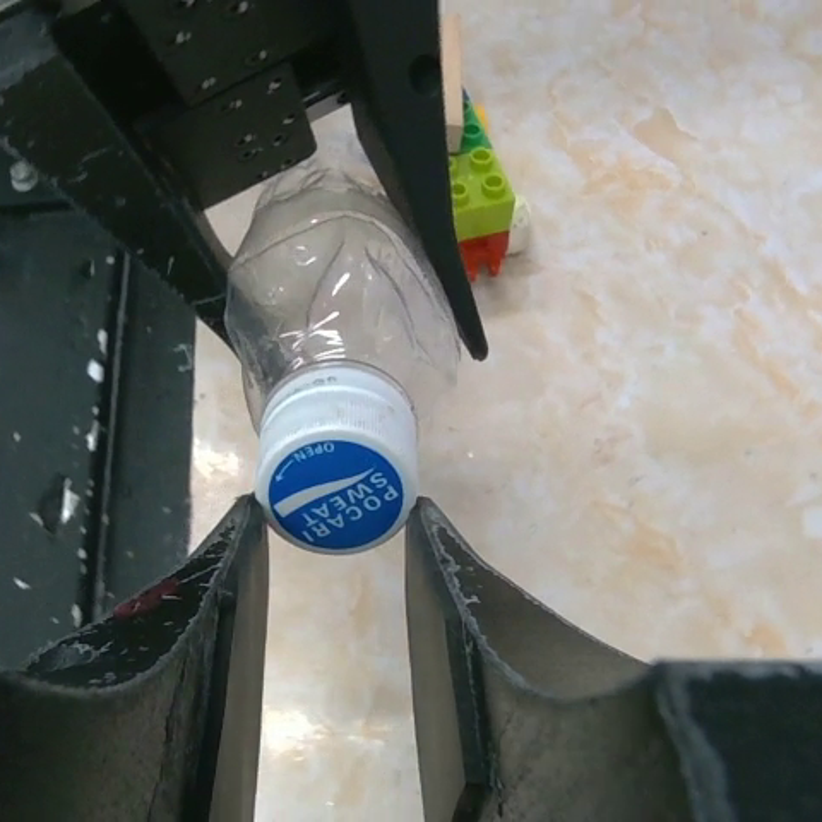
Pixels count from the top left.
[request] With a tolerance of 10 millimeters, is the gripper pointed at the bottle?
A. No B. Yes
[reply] A.
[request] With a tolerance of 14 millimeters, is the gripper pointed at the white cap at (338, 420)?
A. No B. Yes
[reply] A.
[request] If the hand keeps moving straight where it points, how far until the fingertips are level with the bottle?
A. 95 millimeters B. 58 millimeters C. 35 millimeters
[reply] C.
